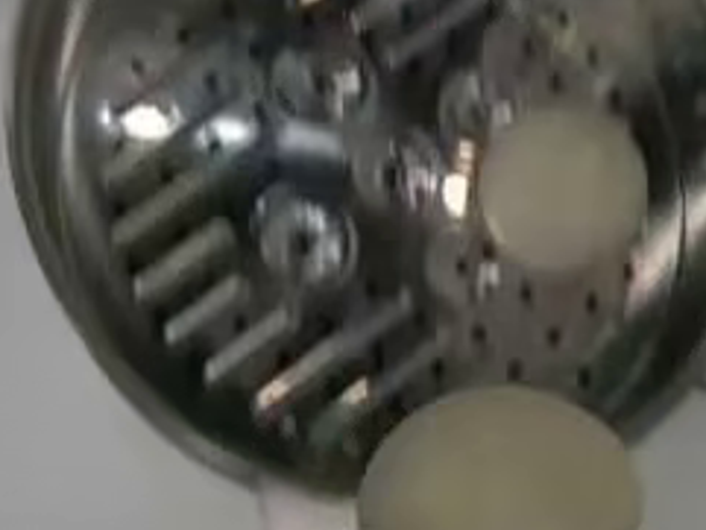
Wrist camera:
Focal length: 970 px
Input: What distance is there between the surface at (171,405) and the surface at (657,115)? [cm]
Output: 25.1
Input: Tell me the distance from the viewpoint to the surface at (142,475). [cm]
Output: 53.2
Input: Tell me how much more distant the surface at (194,481) is than the surface at (171,405). [cm]
Output: 19.4
Input: the depth at the surface at (341,133)? [cm]
Output: 43.7
Input: Estimate the real-world distance between the surface at (341,133) and the surface at (142,475). [cm]
Output: 22.4
Input: Need depth of the surface at (602,54) from the camera. [cm]
Output: 46.4
Input: what is distance of the surface at (531,206) to the camera
[cm]
Output: 40.5
